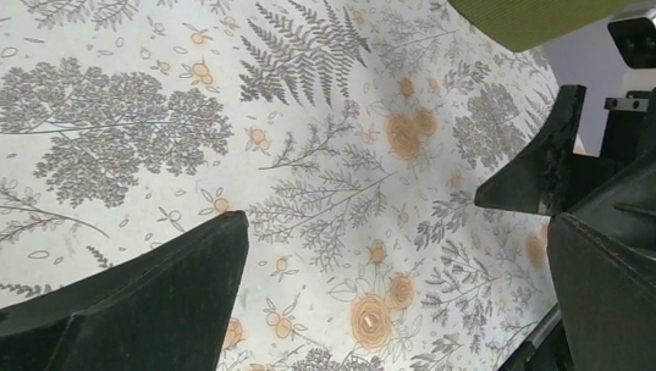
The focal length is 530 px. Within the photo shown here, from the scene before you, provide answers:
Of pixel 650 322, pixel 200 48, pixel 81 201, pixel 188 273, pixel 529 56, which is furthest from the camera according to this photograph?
pixel 529 56

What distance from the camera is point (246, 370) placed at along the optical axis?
341 millimetres

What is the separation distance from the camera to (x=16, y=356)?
0.222 ft

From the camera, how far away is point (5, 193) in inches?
11.47

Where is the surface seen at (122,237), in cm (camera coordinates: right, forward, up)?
(-11.4, 31.9, -2.9)

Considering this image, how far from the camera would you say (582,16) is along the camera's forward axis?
0.570 meters

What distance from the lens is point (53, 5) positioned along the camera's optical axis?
32.8 centimetres

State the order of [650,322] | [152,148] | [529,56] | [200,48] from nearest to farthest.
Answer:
[650,322] → [152,148] → [200,48] → [529,56]

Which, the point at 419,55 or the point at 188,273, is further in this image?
the point at 419,55

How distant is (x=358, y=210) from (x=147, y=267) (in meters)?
0.330

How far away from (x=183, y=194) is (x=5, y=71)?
4.51 inches

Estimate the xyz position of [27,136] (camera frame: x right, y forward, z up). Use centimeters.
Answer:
(-15.8, 30.4, 2.7)

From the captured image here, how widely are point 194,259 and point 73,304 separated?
31mm

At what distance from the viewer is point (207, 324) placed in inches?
4.95

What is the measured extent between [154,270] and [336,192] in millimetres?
321

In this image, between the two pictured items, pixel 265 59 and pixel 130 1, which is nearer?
pixel 130 1

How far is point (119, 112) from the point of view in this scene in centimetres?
33.5

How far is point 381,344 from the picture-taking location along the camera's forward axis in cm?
40.9

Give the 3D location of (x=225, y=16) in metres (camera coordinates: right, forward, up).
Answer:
(-0.075, 0.400, 0.127)

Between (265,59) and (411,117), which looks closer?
(265,59)

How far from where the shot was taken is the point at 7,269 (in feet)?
0.931

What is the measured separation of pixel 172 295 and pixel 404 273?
1.154 feet

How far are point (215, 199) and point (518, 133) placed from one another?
410 millimetres
